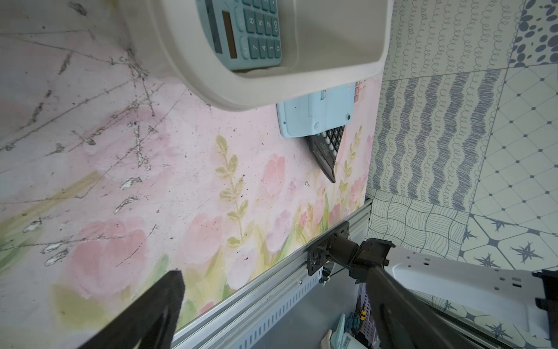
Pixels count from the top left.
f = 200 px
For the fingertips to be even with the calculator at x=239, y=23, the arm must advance 0.16 metres.
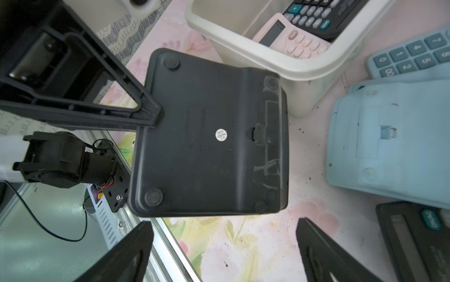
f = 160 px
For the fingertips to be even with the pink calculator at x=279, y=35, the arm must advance 0.27 metres.
